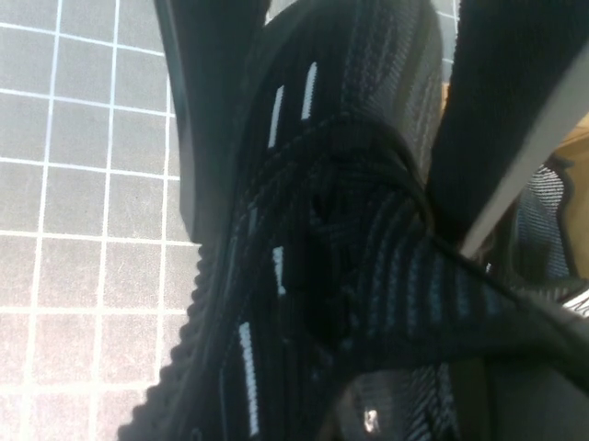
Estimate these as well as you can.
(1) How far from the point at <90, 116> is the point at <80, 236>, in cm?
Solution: 8.5
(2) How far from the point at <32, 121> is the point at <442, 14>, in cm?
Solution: 36.9
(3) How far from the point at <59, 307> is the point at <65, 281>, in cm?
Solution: 1.7
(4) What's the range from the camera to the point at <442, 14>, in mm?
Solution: 519
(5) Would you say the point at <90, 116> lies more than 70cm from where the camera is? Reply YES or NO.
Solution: NO
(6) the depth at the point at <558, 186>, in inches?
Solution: 16.7
